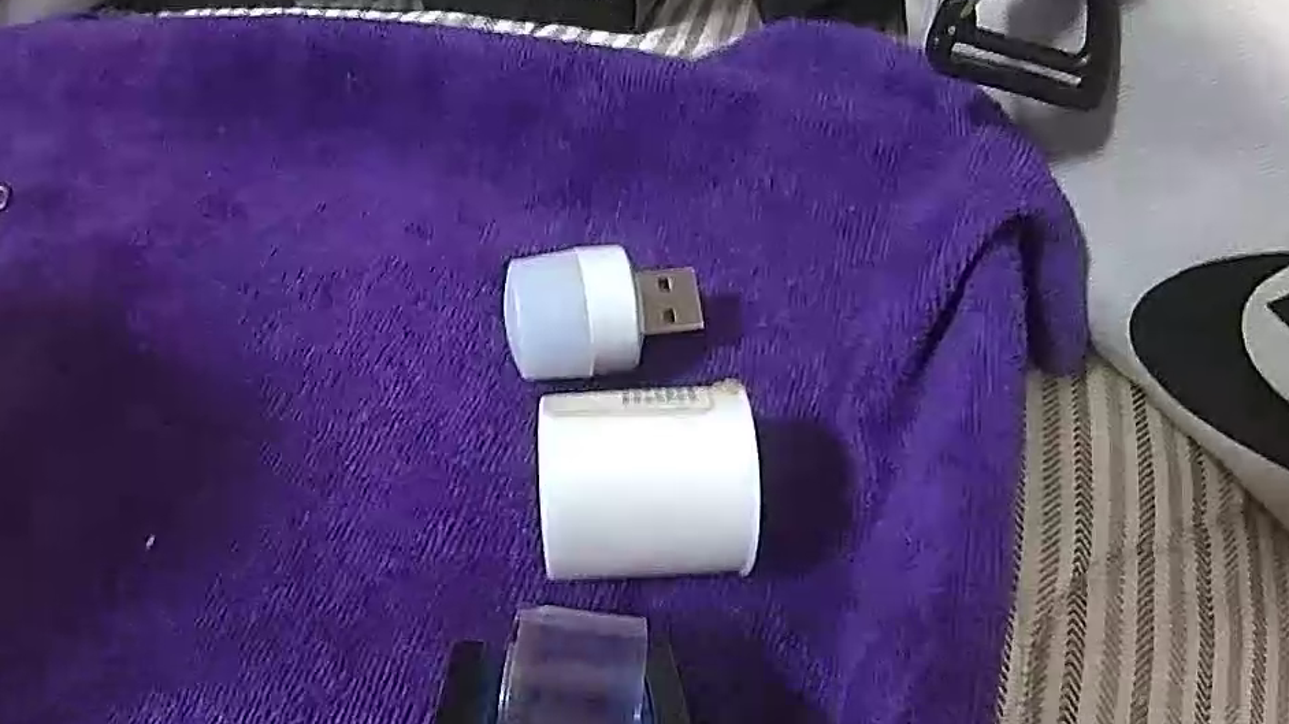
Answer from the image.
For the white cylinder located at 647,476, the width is 3.1 cm.
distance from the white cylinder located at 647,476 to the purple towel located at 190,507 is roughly 8.8 cm
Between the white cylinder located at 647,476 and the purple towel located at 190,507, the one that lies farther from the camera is the purple towel.
